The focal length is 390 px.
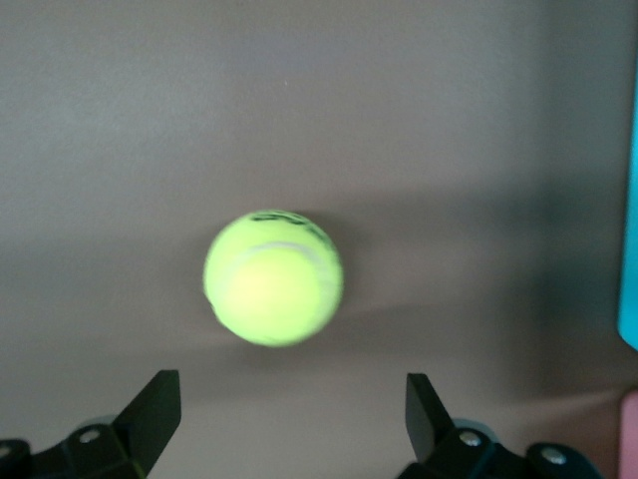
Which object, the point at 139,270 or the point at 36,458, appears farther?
the point at 139,270

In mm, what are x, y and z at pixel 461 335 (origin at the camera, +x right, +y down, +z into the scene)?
(87, 59, 239)

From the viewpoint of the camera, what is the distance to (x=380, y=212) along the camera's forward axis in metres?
0.22

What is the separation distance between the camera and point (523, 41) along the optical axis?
0.676 ft

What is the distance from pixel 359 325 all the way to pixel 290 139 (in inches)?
4.63

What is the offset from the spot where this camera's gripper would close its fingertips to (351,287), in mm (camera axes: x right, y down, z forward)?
(29, -32, 67)

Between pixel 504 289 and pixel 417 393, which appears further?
pixel 504 289

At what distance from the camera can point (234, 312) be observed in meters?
0.18

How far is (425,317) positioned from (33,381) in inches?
9.70

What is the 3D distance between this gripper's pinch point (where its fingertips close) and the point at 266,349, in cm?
7.8

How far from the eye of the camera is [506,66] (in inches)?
8.20

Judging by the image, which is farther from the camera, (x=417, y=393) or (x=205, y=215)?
(x=205, y=215)

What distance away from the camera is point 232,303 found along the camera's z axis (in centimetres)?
17.6

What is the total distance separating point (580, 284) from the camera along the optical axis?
234 mm

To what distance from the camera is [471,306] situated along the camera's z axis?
9.27 inches

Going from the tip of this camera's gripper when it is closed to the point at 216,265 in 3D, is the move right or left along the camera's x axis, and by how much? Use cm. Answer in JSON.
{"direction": "left", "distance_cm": 3.9}

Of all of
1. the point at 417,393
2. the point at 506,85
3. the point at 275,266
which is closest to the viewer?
the point at 417,393

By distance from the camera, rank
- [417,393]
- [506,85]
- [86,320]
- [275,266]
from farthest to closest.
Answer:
1. [86,320]
2. [506,85]
3. [275,266]
4. [417,393]

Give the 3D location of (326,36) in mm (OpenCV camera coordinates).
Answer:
(3, -108, 203)

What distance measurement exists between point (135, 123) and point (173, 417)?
0.503 feet

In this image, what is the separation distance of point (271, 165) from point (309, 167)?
0.070ft

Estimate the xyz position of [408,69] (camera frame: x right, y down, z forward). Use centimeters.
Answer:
(4.7, -9.3, 20.7)

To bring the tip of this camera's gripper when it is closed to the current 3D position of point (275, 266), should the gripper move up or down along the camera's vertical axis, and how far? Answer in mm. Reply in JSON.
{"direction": "up", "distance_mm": 48}

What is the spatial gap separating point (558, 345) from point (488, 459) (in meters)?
0.18

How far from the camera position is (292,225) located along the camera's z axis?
0.19 meters

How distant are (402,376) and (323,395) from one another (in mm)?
51

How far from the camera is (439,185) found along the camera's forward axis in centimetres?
22.0
